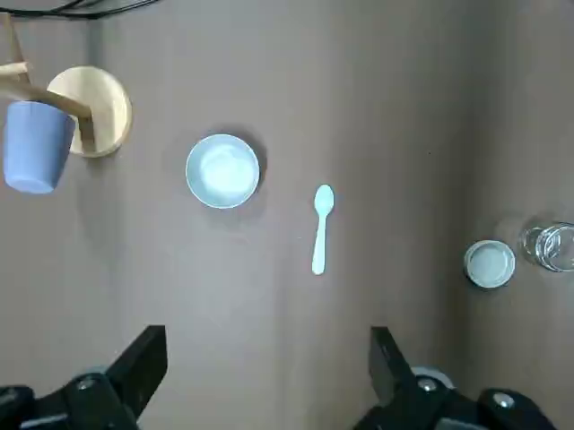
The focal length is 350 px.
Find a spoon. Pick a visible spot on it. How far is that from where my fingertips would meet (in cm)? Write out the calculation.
Where the fingertips would meet: pixel (270, 332), depth ≈ 15.6 cm
Spoon: pixel (324, 197), depth ≈ 61.1 cm
Ahead = object depth - fingertip depth = 61.1 - 15.6 = 45.5 cm
Right of the fingertips ≈ 7.1 cm
Down from the fingertips ≈ -9.0 cm
Straight-line distance = sqrt(ahead^2 + right^2 + down^2) = sqrt(45.5^2 + 7.1^2 + (-9.0)^2) = 46.9 cm
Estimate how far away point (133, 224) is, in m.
0.619
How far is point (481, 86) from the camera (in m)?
0.590
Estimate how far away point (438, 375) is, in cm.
64.8
